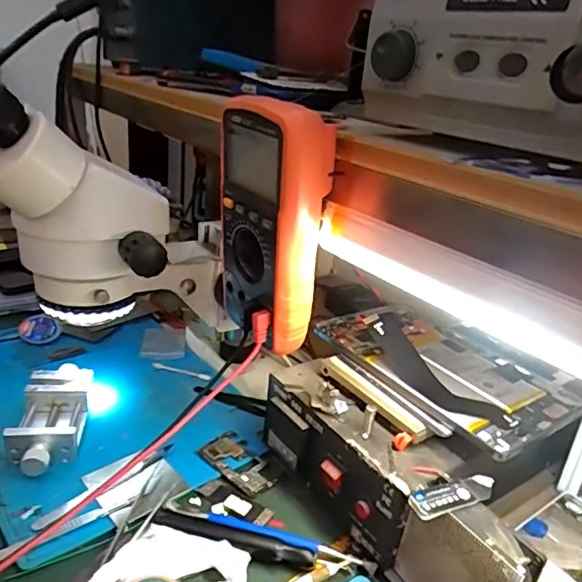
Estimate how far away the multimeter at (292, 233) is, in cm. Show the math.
Opposite edges: (277, 98), (277, 354)
Real size ≈ 19.0 cm
Size in pixels = 354 - 98 = 256 px
Focal length ≈ 530 px
Depth = focal length × real size / size in pixels = 530 × 19.0 / 256 = 39.3 cm
